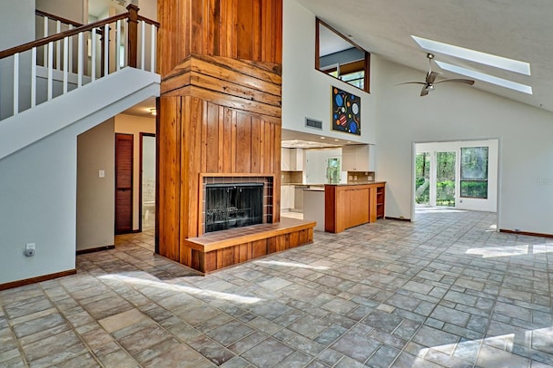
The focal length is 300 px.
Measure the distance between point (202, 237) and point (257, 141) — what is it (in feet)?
5.72

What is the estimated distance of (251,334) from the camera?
7.66ft

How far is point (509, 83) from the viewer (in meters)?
5.30

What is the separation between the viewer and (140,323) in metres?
2.48

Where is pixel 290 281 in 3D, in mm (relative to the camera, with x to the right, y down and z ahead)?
(160, 1144, 3485)

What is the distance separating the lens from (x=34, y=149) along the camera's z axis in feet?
10.8

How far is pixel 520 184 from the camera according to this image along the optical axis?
6.37 meters

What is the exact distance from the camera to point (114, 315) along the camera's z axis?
2600mm

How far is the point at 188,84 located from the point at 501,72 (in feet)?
15.2

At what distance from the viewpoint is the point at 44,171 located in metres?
3.36

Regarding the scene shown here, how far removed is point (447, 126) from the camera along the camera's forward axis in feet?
24.0

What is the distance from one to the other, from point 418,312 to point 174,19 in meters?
4.79

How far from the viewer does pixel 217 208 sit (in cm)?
447

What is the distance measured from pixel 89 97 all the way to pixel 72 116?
0.31 m

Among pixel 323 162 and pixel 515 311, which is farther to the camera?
pixel 323 162

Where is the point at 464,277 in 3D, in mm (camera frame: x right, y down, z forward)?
(2341, 1169, 3688)

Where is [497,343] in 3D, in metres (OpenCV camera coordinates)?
(1.67, 1.21, 2.25)

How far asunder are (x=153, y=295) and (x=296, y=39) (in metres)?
5.03

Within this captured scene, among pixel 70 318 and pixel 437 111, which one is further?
pixel 437 111

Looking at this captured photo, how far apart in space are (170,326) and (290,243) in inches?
109

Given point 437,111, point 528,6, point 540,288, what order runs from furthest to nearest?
point 437,111 → point 540,288 → point 528,6

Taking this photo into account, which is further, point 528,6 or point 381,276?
point 381,276

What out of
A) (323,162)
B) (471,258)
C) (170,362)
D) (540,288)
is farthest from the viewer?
(323,162)
